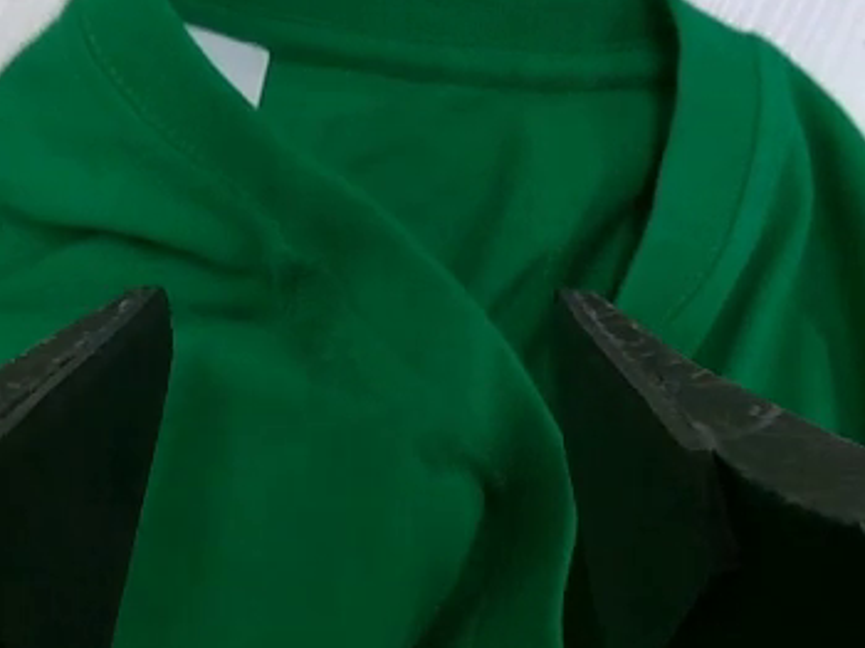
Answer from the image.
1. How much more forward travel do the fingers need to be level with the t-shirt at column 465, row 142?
6.8 cm
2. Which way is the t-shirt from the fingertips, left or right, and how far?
Right 2.3 cm
